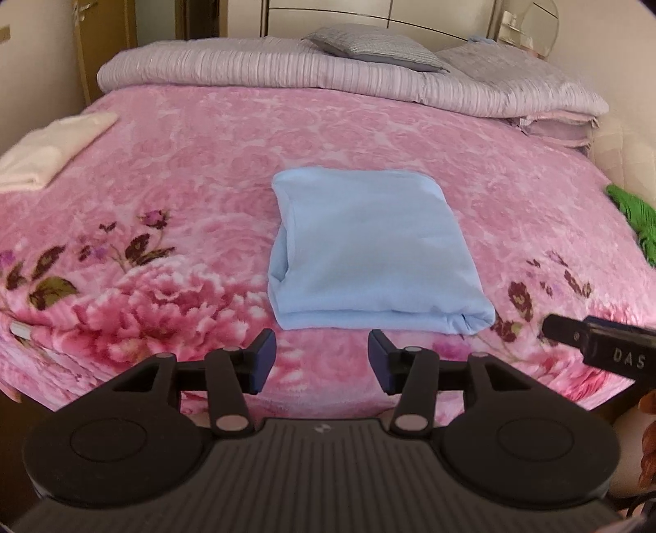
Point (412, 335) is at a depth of 0.282m.
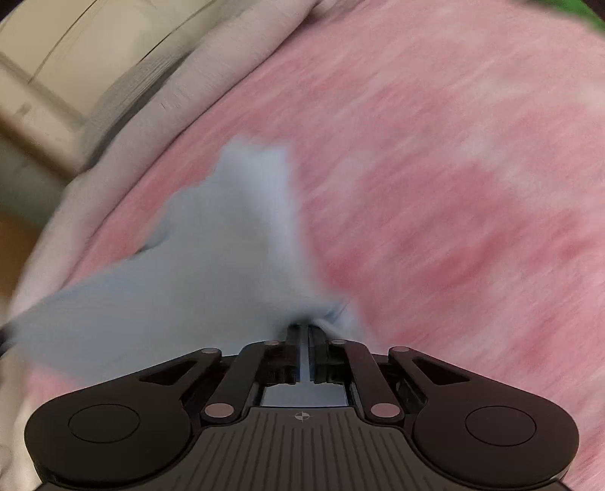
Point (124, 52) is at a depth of 1.241m.
